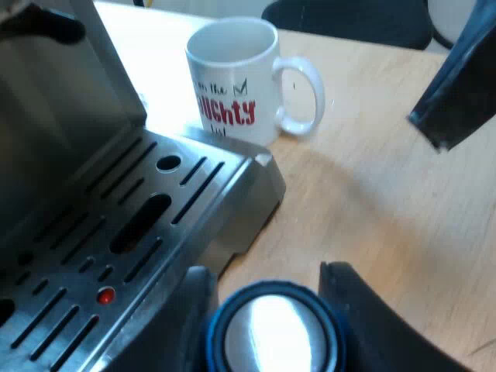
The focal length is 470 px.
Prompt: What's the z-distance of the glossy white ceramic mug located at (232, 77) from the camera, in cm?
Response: 38.2 centimeters

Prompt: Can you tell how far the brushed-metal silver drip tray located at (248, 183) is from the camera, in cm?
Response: 33.8 centimeters

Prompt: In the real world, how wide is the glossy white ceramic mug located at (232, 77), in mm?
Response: 105 millimeters

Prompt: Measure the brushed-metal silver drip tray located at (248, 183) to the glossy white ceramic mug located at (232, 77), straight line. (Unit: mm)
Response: 98 millimeters

